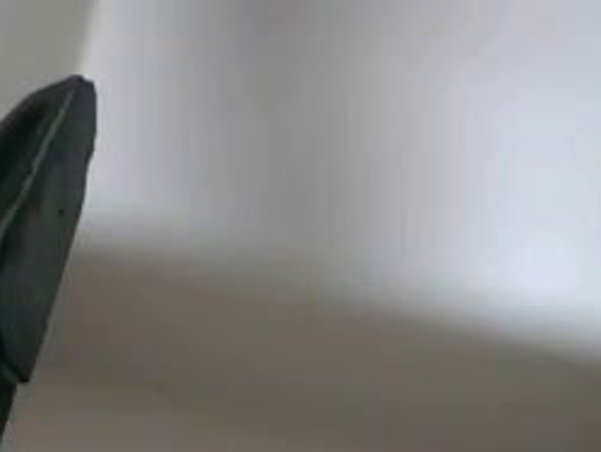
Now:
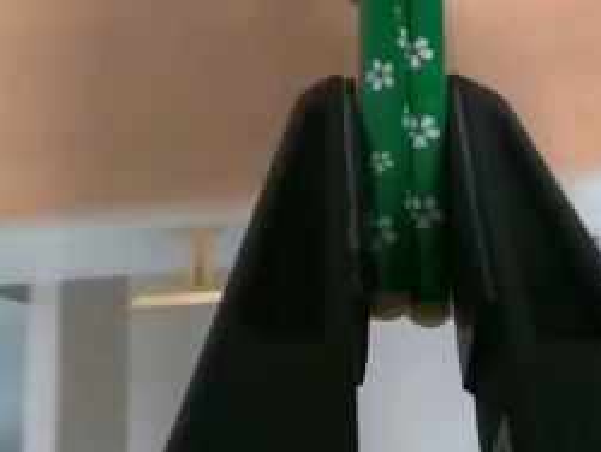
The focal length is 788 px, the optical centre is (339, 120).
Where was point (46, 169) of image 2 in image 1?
out of view
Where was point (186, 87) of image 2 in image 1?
out of view
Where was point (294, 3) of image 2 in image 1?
out of view
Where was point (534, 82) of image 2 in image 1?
out of view
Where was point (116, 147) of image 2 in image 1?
out of view
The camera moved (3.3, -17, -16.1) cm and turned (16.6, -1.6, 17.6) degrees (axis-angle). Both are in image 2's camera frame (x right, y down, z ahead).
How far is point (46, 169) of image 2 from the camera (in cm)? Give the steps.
Match in image 1: out of view, so can't triangulate
Depth by eye ≈ 20.8 cm
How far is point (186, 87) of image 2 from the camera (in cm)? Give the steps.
Match in image 1: out of view, so can't triangulate
Depth by eye ≈ 21.4 cm
